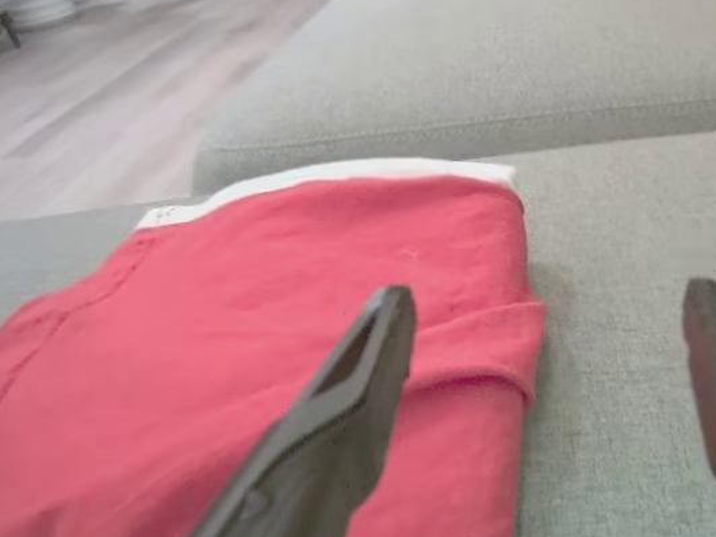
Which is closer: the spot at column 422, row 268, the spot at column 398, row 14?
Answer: The spot at column 422, row 268
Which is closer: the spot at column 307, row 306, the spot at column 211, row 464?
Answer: The spot at column 211, row 464
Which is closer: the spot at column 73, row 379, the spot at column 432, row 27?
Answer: The spot at column 73, row 379
